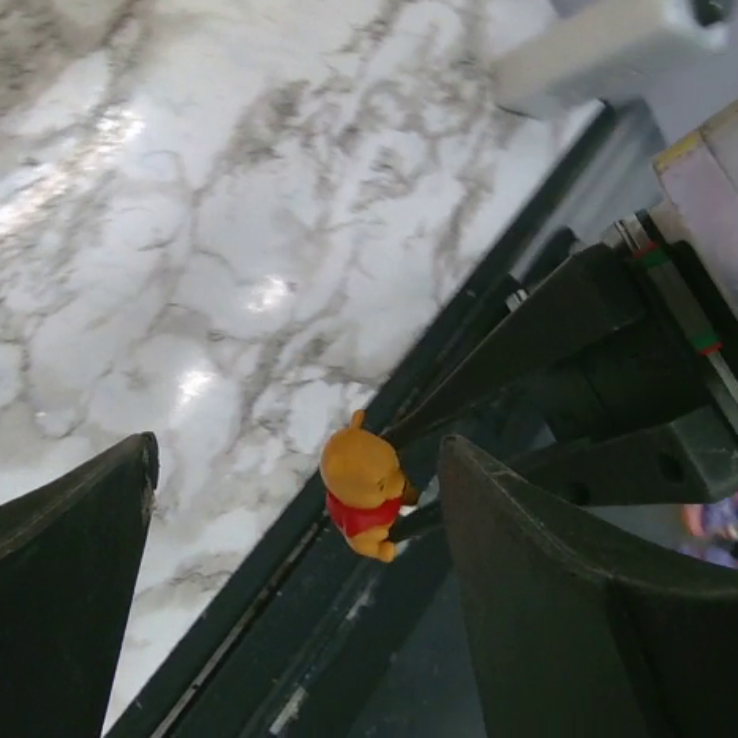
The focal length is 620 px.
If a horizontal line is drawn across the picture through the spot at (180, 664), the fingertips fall above it.
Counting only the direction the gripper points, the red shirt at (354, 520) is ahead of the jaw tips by 1.0 cm.
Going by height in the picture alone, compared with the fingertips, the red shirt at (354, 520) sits lower.
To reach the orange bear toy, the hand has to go right.
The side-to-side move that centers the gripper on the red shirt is 1.7 cm to the right.
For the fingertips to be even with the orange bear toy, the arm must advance 1.4 cm.
